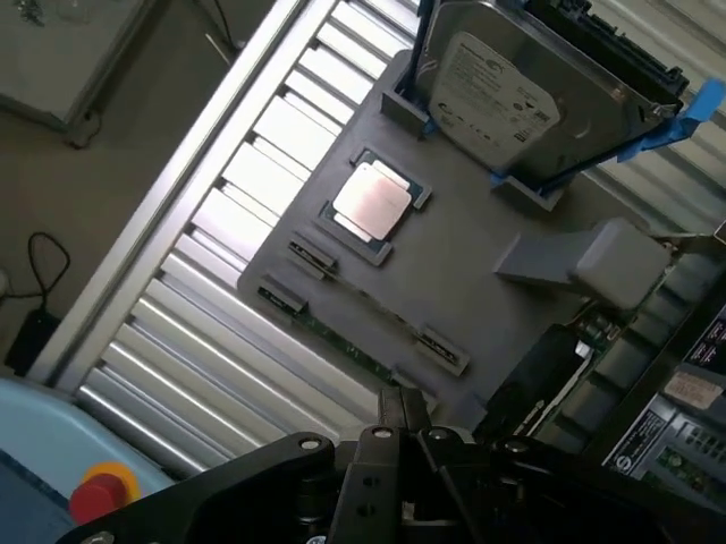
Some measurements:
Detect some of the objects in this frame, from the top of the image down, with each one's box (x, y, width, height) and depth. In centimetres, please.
silver CPU processor: [415, 0, 272, 188]; 19.1 cm
gray plastic tray: [238, 53, 398, 375]; 31.2 cm
silver CPU processor: [332, 161, 80, 82]; 29.6 cm
black power adapter: [5, 232, 65, 144]; 119.5 cm
red emergency stop button: [69, 473, 63, 52]; 26.9 cm

